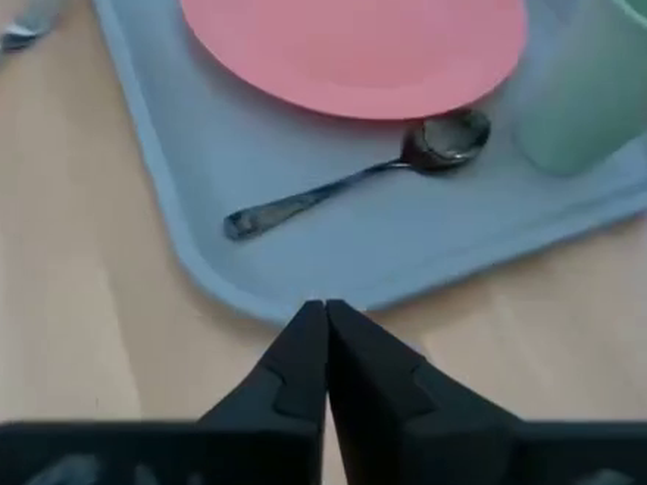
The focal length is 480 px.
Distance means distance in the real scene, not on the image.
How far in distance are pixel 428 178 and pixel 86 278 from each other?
8.13 inches

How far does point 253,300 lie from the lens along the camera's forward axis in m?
0.23

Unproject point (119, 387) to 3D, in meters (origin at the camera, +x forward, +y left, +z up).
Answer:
(0.213, 0.095, -0.068)

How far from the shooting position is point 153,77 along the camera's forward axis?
1.013ft

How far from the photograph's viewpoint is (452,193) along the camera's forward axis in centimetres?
29.9

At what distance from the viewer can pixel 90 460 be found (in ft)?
0.10

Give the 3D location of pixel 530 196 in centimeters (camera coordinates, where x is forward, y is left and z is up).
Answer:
(30.7, -12.7, 2.8)

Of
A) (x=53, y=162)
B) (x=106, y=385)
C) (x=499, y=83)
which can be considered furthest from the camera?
(x=499, y=83)

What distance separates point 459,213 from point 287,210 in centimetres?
10.3

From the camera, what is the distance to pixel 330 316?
10.0cm

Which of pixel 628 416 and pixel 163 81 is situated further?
pixel 163 81

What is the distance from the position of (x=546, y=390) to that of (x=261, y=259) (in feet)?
0.53

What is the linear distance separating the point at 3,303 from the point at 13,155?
0.09m

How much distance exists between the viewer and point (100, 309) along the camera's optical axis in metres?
0.23

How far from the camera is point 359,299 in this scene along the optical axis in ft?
0.78

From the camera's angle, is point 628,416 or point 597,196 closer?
point 628,416

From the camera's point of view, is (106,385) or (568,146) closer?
(106,385)

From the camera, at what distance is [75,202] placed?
0.840ft

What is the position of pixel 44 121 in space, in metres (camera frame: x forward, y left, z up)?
(0.279, 0.171, 0.074)

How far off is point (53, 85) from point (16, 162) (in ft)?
0.20

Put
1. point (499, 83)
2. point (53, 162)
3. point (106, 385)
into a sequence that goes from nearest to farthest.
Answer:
point (106, 385), point (53, 162), point (499, 83)

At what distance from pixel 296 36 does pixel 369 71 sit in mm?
60

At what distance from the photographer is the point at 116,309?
23.1 centimetres
